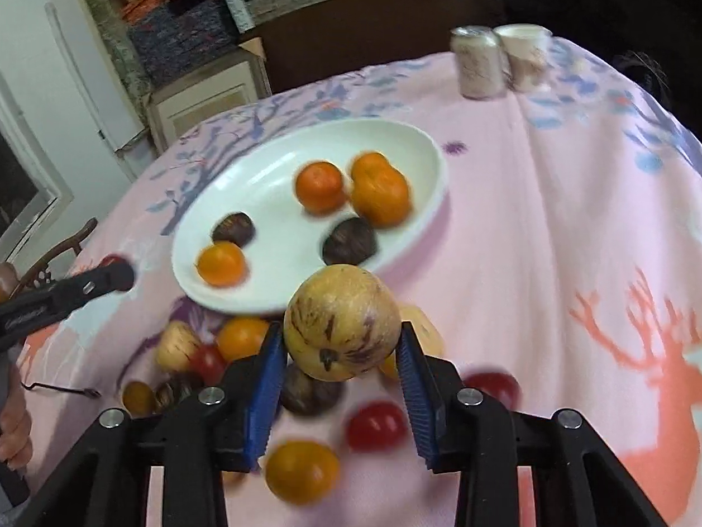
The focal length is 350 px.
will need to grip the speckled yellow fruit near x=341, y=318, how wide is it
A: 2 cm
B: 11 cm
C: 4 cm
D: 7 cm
C: 4 cm
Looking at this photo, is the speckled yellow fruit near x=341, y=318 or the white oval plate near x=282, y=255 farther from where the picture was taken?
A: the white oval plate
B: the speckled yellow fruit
A: the white oval plate
